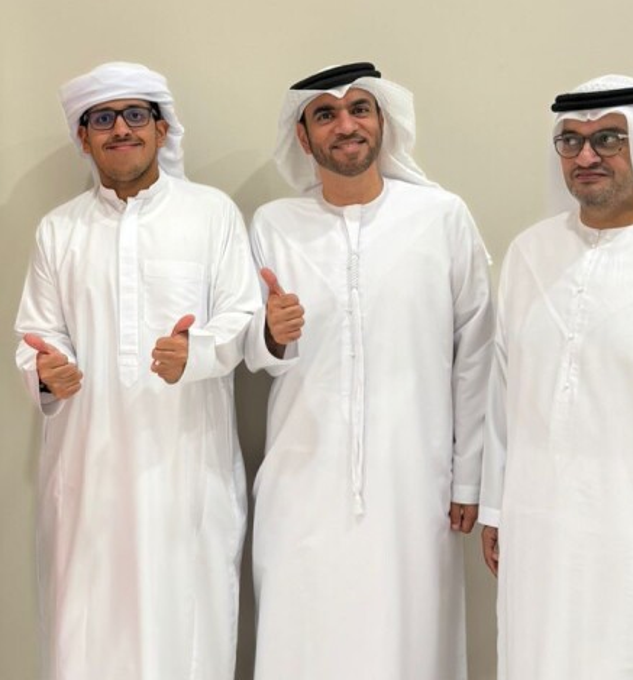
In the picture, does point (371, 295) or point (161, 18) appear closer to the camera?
point (371, 295)

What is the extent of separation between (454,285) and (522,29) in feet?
2.42

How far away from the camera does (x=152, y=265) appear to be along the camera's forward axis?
2325 mm

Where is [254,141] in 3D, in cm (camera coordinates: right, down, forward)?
(-17, -52, 277)

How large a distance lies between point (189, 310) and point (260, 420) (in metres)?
0.57

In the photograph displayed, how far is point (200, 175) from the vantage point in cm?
280

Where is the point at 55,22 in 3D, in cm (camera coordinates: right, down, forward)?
(-69, -84, 277)

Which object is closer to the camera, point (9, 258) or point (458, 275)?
point (458, 275)

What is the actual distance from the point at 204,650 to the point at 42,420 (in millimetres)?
753

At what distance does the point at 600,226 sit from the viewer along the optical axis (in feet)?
6.72

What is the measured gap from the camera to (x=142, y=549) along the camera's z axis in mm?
2268

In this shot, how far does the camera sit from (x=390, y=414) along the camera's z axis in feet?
7.57

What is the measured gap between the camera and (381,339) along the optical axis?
7.58 ft

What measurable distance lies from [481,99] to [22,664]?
6.70 ft

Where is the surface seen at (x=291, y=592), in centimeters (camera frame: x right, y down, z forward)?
(-6, 58, 235)

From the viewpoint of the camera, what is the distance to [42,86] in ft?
9.14

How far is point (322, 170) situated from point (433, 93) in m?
0.48

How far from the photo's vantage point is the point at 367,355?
2.32 m

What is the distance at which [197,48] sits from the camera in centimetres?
274

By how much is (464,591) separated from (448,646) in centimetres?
19
